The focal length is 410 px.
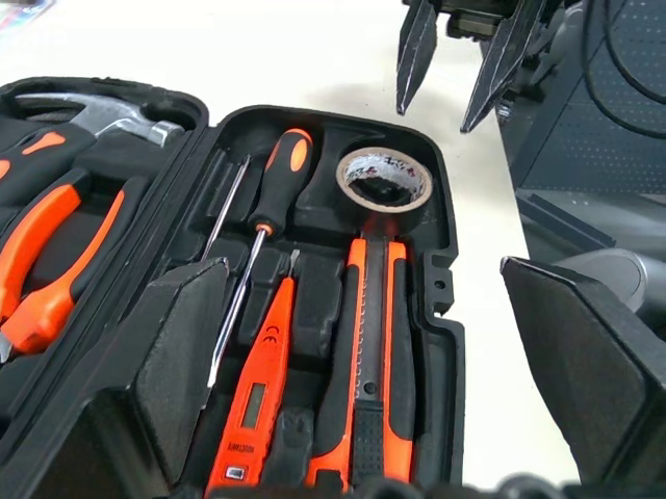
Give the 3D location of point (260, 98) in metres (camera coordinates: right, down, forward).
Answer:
(-0.052, -0.111, 0.298)

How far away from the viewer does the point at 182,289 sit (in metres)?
0.075

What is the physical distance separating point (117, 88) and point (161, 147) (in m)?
0.067

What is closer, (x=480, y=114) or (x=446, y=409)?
(x=446, y=409)

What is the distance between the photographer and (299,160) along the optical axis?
0.238 metres

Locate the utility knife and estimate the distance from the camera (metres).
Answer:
(375, 344), 0.173 metres

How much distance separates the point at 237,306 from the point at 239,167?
94 mm

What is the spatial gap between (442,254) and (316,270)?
2.39 inches

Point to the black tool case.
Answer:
(441,298)

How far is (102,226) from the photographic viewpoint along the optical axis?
191mm

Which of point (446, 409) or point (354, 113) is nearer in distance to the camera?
point (446, 409)

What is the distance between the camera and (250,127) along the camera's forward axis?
259 mm

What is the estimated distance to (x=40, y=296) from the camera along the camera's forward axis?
16.4 cm

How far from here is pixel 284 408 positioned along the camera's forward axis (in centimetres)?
15.6

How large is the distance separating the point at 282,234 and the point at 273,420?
9.6cm

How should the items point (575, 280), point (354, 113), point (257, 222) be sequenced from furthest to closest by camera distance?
point (354, 113) > point (257, 222) > point (575, 280)

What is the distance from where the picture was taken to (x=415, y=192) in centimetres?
22.1

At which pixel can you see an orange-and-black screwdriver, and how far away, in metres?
(280, 186), 0.223 metres

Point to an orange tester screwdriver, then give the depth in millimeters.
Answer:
(260,385), 157 millimeters

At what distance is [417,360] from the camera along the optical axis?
17.3 centimetres

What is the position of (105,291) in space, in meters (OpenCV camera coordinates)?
(-0.093, 0.017, 0.169)
